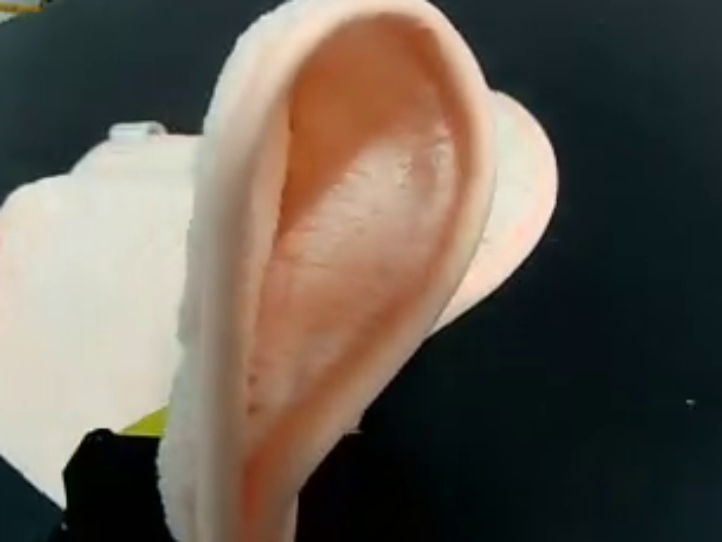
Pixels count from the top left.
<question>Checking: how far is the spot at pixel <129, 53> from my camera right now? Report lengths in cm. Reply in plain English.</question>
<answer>The depth of the spot at pixel <129, 53> is 28.8 cm.</answer>
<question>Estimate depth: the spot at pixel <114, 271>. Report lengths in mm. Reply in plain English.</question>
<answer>Seen from the camera, the spot at pixel <114, 271> lies at a depth of 204 mm.</answer>
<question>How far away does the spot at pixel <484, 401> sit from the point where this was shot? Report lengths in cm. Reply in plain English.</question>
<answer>In this image, the depth of the spot at pixel <484, 401> is roughly 17.0 cm.</answer>
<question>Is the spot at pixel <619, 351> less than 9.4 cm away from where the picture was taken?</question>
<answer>no</answer>
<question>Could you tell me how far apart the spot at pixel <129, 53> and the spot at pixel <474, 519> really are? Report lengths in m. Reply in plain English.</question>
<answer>The Euclidean distance from the spot at pixel <129, 53> to the spot at pixel <474, 519> measures 0.334 m.</answer>
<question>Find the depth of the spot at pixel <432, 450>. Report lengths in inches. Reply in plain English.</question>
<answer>The camera sees the spot at pixel <432, 450> at a depth of 6.8 in.</answer>
